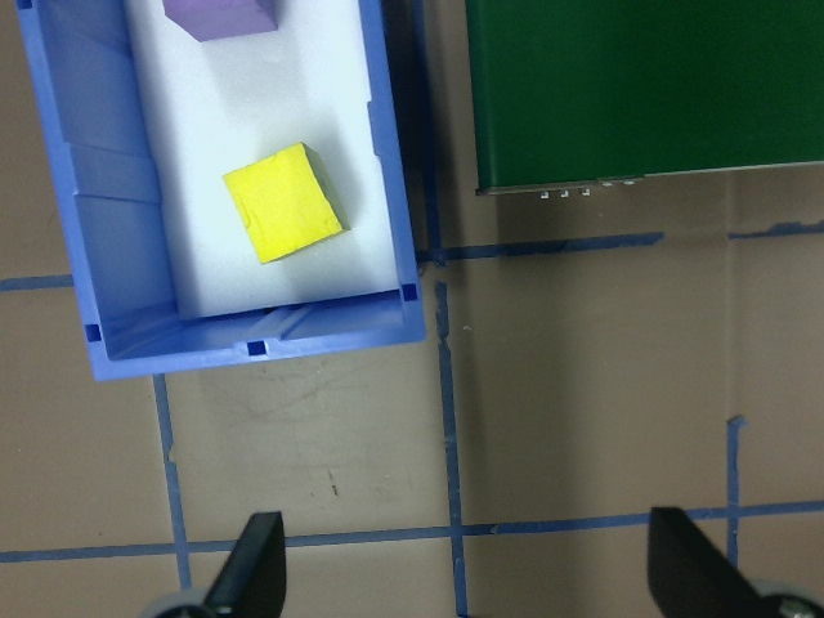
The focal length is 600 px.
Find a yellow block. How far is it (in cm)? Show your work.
Location: (285, 201)
Opposite edges: (263, 158), (302, 248)
Span in the image = √((302 - 263)² + (248 - 158)²) = 98 px
Actual span ≈ 6.4 cm
Depth = focal length × actual span / span in the image = 600 × 6.4 / 98 = 39.2 cm
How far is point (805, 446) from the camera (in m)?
0.52
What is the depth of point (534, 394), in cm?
51.2
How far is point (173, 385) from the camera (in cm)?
51.5
